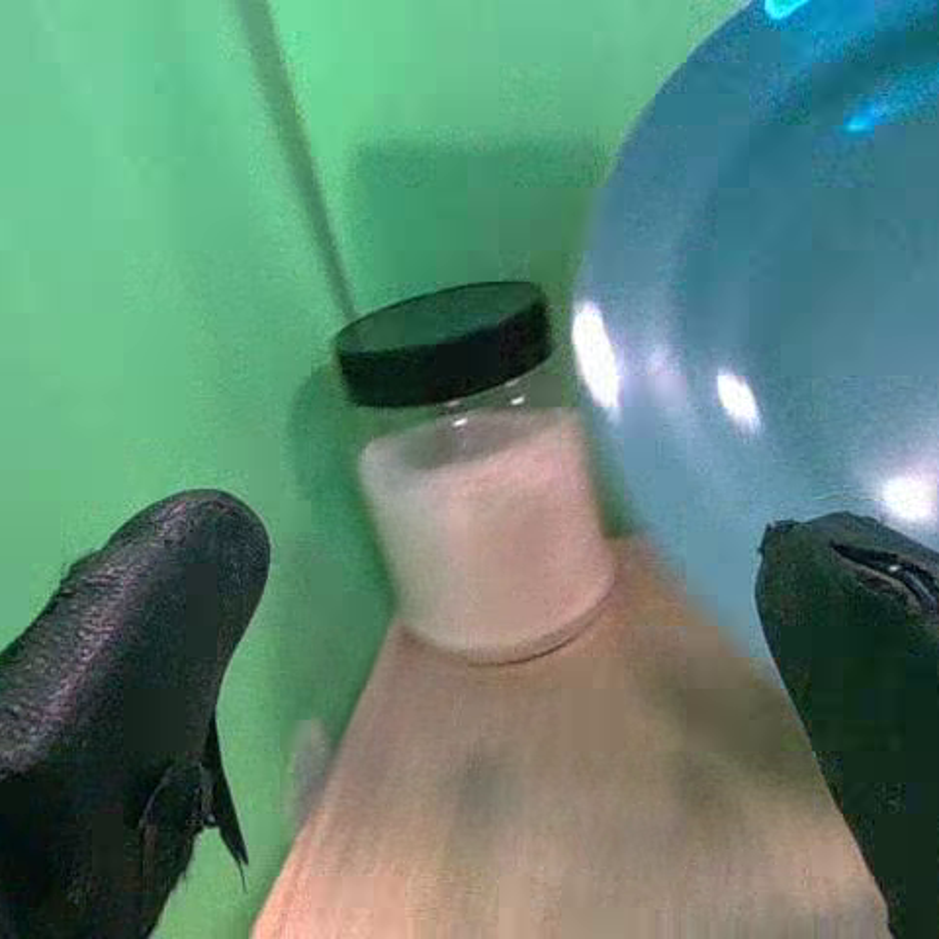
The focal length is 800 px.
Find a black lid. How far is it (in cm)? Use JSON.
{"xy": [445, 353], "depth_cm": 33.0}
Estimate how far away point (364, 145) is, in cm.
40.3
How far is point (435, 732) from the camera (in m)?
0.34
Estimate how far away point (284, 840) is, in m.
0.31
